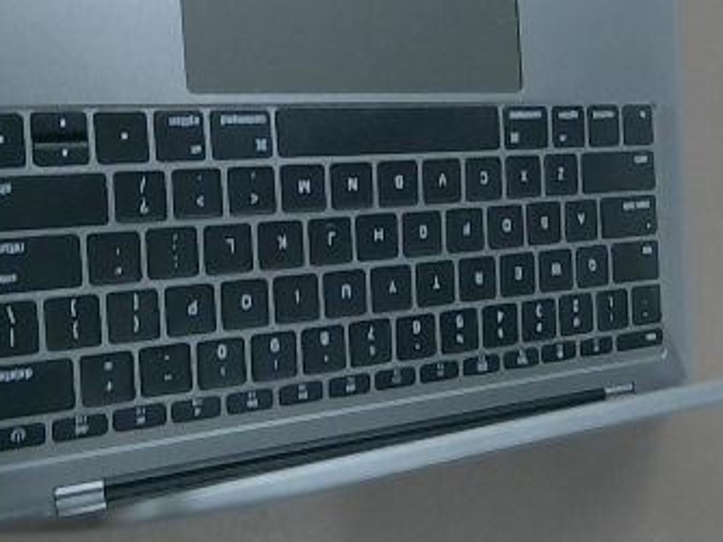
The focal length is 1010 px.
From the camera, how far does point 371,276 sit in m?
0.358

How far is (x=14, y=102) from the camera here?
29.7 centimetres

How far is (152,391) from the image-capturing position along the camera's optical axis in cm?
32.1

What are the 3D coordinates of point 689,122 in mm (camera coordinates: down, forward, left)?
(-65, 447, -144)

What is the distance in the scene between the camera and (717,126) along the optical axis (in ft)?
1.496

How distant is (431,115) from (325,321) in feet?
0.280

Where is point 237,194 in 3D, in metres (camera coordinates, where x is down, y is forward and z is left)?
(-0.025, 0.332, 0.041)

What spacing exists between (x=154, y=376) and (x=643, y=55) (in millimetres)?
243

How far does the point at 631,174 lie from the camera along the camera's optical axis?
0.418m

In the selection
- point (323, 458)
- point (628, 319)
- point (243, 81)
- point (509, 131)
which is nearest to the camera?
point (243, 81)

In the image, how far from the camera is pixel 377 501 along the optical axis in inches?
14.71

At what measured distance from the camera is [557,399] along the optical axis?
40.5 cm

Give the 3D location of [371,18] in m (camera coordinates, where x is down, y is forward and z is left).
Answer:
(-0.090, 0.356, -0.003)

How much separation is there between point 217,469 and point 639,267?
197 mm

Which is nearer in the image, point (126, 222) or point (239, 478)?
point (126, 222)

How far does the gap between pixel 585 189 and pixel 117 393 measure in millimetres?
202

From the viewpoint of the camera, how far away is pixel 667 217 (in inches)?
16.98

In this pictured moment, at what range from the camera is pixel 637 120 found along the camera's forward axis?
0.420 metres

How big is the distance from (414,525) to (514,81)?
0.567ft

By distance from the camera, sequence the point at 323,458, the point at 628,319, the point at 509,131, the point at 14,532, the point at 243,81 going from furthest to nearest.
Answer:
the point at 628,319 > the point at 509,131 > the point at 323,458 > the point at 243,81 > the point at 14,532

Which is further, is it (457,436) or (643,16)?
(643,16)

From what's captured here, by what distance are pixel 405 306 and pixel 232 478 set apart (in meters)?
0.086

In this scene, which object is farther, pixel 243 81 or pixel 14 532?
pixel 243 81
